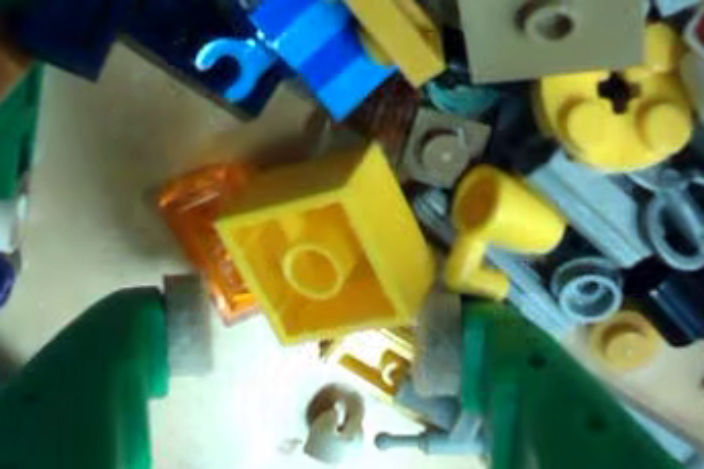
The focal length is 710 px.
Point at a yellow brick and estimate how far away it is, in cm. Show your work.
Pixel: (319, 245)
Endpoints: (288, 167), (365, 329)
Apparent size = √((365 - 288)² + (329 - 167)²) = 179 px
True size ≈ 2.1 cm
Depth = focal length × true size / apparent size = 710 × 2.1 / 179 = 8.3 cm
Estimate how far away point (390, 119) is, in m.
0.085
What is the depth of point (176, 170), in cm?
8.9
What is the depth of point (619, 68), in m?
0.074
